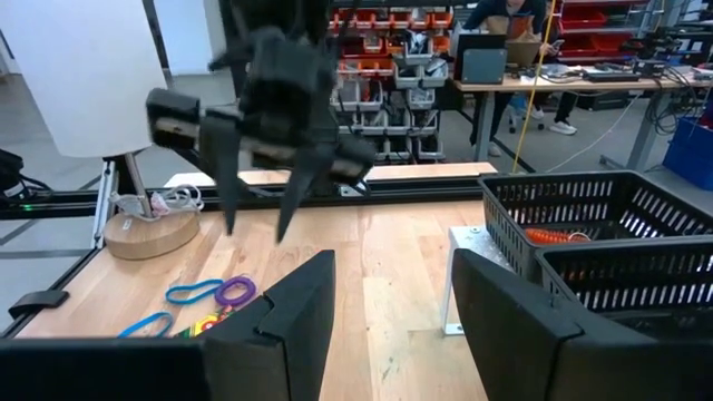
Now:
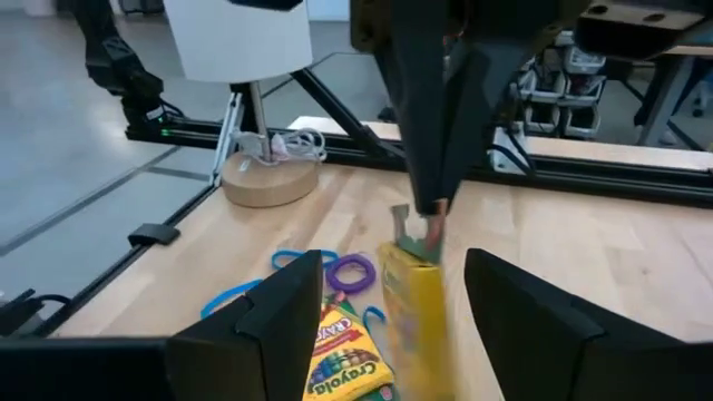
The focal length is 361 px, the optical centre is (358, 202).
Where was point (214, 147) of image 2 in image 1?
[91, 213]
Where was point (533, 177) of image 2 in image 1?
[368, 197]
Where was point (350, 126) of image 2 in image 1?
[221, 178]
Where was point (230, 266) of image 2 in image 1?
[126, 310]
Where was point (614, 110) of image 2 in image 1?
[457, 134]
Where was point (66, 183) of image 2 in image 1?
out of view
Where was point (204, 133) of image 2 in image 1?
[75, 202]
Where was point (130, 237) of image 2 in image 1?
[12, 310]
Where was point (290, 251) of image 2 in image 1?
[181, 286]
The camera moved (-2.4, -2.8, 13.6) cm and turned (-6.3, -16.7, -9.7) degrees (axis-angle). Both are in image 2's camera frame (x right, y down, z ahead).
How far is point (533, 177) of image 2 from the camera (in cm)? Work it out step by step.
Same point in image 1: (368, 197)
Lens distortion: small
Without the rotation = (368, 197) rotated by (6.3, 16.7, 9.7) degrees = (482, 167)
Parallax in x = 482 - 533 = -51 px
Pixels from centre = 482 - 358 = 124 px
Depth = (focal length * move right - pixels from centre * move ahead) / parallax = (361 * (-2.4) - 124 * 13.6) / (-51) = (-866.4 - 1686.4) / (-51) = -2552.8 / (-51) = 50.1 cm
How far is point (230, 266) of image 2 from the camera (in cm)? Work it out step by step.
Same point in image 1: (126, 310)
Lens distortion: small
Without the rotation = (126, 310) rotated by (6.3, 16.7, 9.7) degrees = (248, 231)
Parallax in y = 231 - 266 = -35 px
Pixels from centre = 231 - 202 = 29 px
Depth = (focal length * move down - pixels from centre * move ahead) / parallax = (361 * (-2.8) - 29 * 13.6) / (-35) = (-1010.8 - 394.4) / (-35) = -1405.2 / (-35) = 40.1 cm
